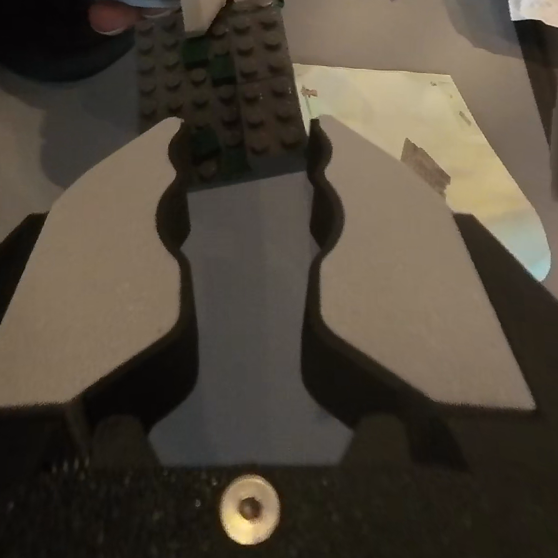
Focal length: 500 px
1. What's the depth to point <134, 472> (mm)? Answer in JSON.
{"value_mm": 58}
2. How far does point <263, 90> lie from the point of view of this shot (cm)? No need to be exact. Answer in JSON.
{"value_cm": 14}
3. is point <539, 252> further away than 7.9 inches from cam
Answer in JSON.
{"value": true}
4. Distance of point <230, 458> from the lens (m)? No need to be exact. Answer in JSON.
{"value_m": 0.27}
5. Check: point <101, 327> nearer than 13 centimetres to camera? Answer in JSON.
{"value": true}
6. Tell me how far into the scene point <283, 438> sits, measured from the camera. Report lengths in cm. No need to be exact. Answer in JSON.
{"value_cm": 29}
